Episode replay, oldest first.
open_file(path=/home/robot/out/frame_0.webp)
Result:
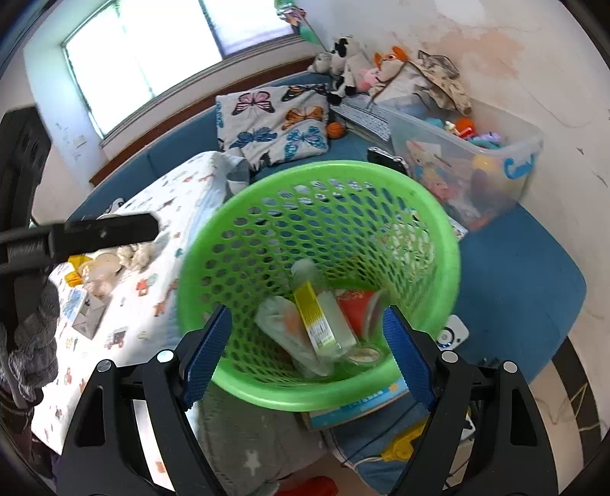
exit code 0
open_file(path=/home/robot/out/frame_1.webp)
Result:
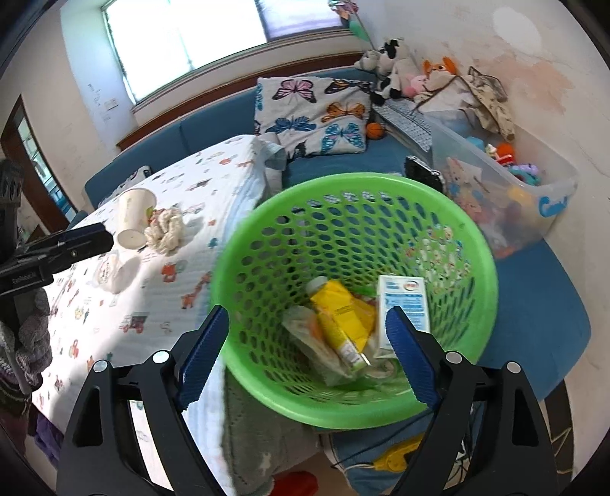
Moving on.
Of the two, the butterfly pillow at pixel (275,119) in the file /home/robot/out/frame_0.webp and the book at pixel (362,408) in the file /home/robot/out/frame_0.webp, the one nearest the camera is the book.
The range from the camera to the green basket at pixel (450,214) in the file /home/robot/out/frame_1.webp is 213 millimetres.
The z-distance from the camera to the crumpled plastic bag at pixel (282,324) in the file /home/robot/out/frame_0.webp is 286 millimetres.
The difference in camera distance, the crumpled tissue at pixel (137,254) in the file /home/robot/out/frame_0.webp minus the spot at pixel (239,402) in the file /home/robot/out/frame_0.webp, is 82 millimetres.
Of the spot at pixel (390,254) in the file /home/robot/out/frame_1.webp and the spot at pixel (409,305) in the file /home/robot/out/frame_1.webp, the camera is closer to the spot at pixel (409,305) in the file /home/robot/out/frame_1.webp.
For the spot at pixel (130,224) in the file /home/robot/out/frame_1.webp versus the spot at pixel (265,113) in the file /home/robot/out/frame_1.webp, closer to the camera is the spot at pixel (130,224) in the file /home/robot/out/frame_1.webp.
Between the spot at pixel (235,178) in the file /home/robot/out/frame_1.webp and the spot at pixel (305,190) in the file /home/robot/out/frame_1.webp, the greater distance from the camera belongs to the spot at pixel (235,178) in the file /home/robot/out/frame_1.webp.
